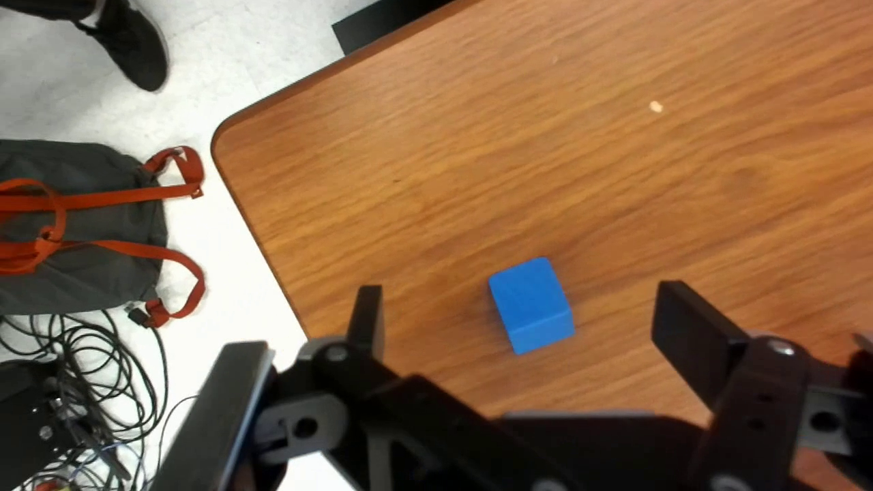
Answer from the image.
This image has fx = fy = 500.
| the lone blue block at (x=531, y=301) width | 2.9 centimeters |
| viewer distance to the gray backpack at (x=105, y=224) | 90.2 centimeters |
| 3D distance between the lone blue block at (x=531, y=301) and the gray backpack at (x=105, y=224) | 93.8 centimeters |
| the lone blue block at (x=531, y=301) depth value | 21.6 centimeters |
